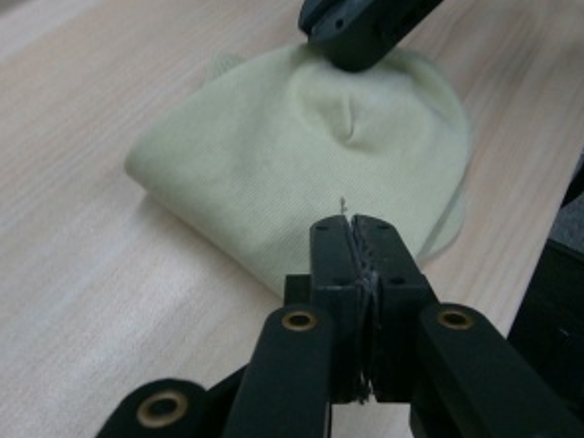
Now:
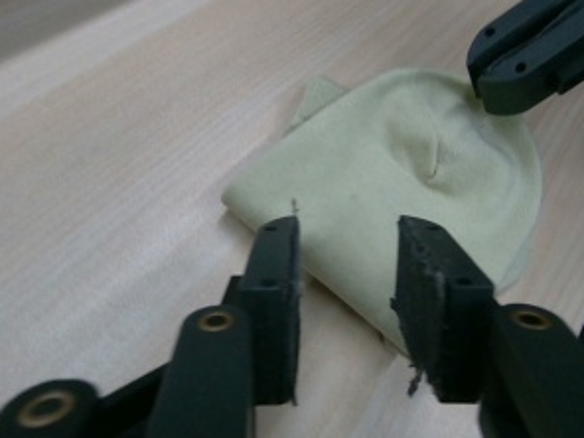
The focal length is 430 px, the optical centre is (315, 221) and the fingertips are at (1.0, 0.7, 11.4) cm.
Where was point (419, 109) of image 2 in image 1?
[326, 72]
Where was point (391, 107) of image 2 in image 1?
[302, 73]
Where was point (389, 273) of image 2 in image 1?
[301, 245]
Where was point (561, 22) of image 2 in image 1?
out of view
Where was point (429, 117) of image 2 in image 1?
[337, 77]
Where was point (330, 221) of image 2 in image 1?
[241, 189]
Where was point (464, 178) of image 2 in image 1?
[383, 132]
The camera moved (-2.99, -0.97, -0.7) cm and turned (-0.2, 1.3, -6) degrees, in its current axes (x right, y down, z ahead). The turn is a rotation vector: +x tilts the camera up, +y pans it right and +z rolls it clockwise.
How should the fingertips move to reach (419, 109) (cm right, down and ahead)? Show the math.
In image 1: (326, 72)
Lens distortion: small
Without the rotation = (326, 72) rotated by (0.2, -1.3, 6) degrees = (332, 72)
Shift in x = 332 − 419 = -87 px
Pixels from centre = 332 − 315 = 17 px
Depth = (focal length × move right − pixels from centre × move ahead) ÷ shift = (430 × (-2.99) − 17 × (-0.7)) ÷ (-87) = (-1285.7 − (-11.9)) ÷ (-87) = -1273.8 ÷ (-87) = 14.6 cm
Right of the camera = (x − centre x) × depth ÷ focal length = (419 − 315) × 14.6 ÷ 430 = 3.5 cm
Down from the camera = (y − centre y) × depth ÷ focal length = (109 − 221) × 14.6 ÷ 430 = -3.8 cm
From the fingertips = (right, down, depth) − fingertips = (3.5, -3.8, 14.6) − (1.0, 0.7, 11.4) = (2.5, -4.5, 3.2) cm
Between the fingers? no
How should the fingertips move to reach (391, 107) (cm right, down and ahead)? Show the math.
In image 1: (302, 73)
Lens distortion: small
Without the rotation = (302, 73) rotated by (0.2, -1.3, 6) degrees = (308, 70)
Shift in x = 308 − 391 = -83 px
Pixels from centre = 308 − 315 = -7 px
Depth = (focal length × move right − pixels from centre × move ahead) ÷ shift = (430 × (-2.99) − (-7) × (-0.7)) ÷ (-83) = (-1285.7 − 4.9) ÷ (-83) = -1290.6 ÷ (-83) = 15.5 cm
Right of the camera = (x − centre x) × depth ÷ focal length = (391 − 315) × 15.5 ÷ 430 = 2.7 cm
Down from the camera = (y − centre y) × depth ÷ focal length = (107 − 221) × 15.5 ÷ 430 = -4.1 cm
From the fingertips = (right, down, depth) − fingertips = (2.7, -4.1, 15.5) − (1.0, 0.7, 11.4) = (1.7, -4.8, 4.1) cm
Between the fingers? no
